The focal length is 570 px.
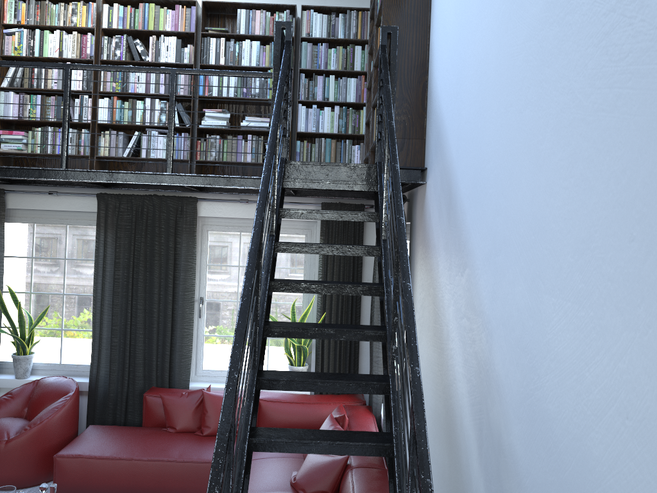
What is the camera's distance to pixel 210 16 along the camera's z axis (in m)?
5.41

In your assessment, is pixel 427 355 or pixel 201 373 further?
pixel 201 373

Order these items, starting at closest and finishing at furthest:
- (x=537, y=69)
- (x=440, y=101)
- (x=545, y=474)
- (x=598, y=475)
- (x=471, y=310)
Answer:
1. (x=598, y=475)
2. (x=545, y=474)
3. (x=537, y=69)
4. (x=471, y=310)
5. (x=440, y=101)

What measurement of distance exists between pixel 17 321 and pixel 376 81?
165 inches

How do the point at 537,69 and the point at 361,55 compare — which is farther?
the point at 361,55

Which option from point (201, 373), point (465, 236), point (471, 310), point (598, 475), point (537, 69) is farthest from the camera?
point (201, 373)

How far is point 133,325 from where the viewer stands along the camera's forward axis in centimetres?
531

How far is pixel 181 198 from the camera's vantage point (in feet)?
17.4

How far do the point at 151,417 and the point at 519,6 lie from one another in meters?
4.51

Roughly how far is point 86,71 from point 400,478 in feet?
15.1

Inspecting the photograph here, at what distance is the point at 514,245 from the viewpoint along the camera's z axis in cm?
175

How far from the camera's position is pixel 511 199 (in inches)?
70.7

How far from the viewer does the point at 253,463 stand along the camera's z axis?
426cm

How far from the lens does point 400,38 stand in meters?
3.41

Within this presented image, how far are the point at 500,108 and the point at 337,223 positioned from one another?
134 inches

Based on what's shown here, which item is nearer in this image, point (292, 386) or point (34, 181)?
point (292, 386)

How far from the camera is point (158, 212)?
529 cm

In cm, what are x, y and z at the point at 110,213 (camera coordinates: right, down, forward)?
(-202, -10, 528)

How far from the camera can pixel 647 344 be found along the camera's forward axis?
101 cm

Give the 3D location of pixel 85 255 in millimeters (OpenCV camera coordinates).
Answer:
(-2364, 306, 5535)

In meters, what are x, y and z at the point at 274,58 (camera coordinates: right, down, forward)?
(-0.32, -0.98, 3.35)

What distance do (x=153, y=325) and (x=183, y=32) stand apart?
268cm

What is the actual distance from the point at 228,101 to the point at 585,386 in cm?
457
